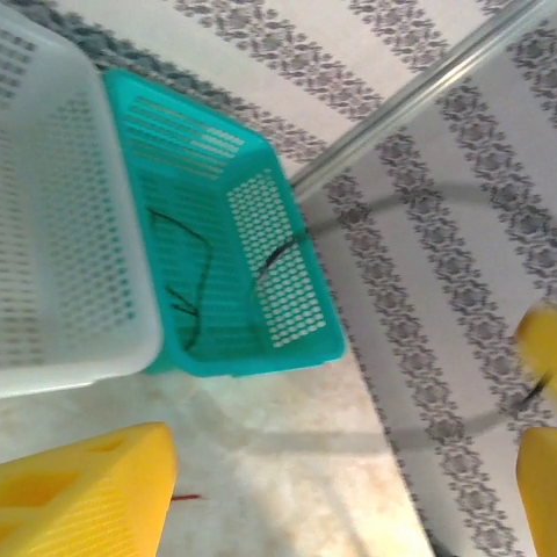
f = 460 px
the white basket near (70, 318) z-depth:
40.1 cm
the white basket lateral offset from jaws:
left 24.4 cm
